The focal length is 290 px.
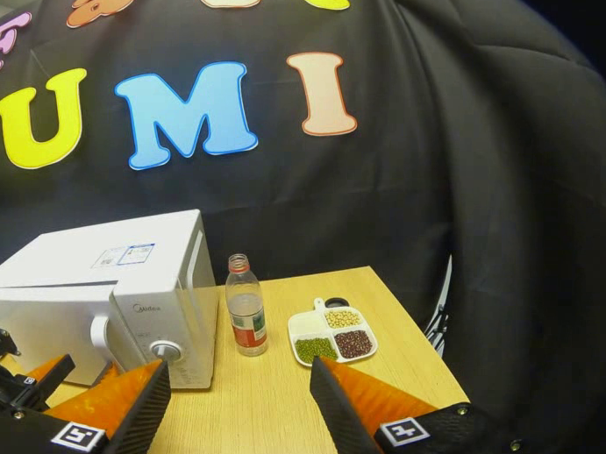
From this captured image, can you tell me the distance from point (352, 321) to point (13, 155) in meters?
1.024

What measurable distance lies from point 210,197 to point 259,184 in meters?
0.133

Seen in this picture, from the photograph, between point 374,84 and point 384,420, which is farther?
point 374,84

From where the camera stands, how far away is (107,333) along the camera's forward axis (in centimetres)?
24.3

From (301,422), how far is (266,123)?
28.81 inches

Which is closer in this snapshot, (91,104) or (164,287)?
(164,287)

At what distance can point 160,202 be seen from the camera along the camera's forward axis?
0.668 m

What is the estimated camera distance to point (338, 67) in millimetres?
680

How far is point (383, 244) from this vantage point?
0.851 meters

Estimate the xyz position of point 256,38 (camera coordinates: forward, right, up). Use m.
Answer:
(0.605, -0.083, 0.595)

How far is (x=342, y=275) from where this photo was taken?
72.8 centimetres

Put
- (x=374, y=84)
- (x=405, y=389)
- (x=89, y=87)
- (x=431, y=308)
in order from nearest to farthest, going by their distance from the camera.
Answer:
(x=405, y=389), (x=89, y=87), (x=374, y=84), (x=431, y=308)

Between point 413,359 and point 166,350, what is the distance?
40.8cm

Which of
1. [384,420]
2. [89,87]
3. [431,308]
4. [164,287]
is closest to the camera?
[384,420]

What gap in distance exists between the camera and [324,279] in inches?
27.97

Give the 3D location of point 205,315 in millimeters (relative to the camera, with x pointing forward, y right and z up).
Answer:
(409, -151, -162)

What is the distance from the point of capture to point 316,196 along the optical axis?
0.770m

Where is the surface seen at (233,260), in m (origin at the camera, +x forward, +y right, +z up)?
(0.397, -0.100, -0.056)

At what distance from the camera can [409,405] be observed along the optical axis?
0.087 metres

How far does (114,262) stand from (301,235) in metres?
0.533

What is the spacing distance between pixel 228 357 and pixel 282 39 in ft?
2.929

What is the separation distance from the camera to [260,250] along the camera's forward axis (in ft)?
2.556

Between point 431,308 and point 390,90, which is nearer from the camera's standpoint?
point 390,90
